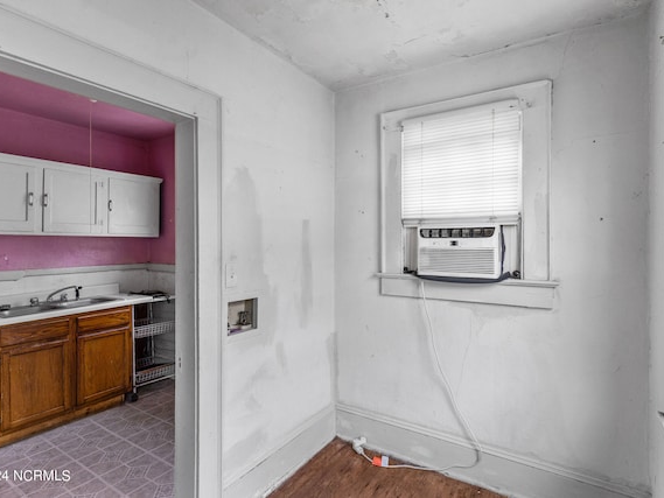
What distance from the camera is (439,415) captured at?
2.27 m

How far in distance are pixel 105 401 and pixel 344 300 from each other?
7.54ft

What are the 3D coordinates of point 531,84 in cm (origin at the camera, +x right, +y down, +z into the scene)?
(109, -89, 196)

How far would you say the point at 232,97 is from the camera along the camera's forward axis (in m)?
1.91

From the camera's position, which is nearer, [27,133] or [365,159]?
[365,159]

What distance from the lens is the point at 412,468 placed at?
2277 millimetres

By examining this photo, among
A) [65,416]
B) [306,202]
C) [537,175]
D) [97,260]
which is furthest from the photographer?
[97,260]

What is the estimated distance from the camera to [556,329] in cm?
193

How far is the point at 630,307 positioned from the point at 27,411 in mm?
3907

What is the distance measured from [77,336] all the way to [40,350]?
253 mm

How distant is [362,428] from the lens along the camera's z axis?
2.56 metres

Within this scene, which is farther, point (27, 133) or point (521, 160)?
point (27, 133)

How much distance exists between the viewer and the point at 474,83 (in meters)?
2.15

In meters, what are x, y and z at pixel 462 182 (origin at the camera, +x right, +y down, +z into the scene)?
(0.79, -0.40, 2.17)

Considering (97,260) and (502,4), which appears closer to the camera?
(502,4)

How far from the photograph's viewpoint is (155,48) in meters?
1.55

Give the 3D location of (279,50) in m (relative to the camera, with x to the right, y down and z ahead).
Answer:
(-0.30, -1.15, 2.12)

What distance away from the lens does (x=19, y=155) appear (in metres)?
3.07

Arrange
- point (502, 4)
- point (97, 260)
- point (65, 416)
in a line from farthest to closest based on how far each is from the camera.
point (97, 260), point (65, 416), point (502, 4)

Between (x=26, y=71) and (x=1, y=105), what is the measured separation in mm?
2500

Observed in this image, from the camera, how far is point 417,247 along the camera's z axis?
2342 mm

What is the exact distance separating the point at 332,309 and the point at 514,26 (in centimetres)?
202

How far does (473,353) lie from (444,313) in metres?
0.29
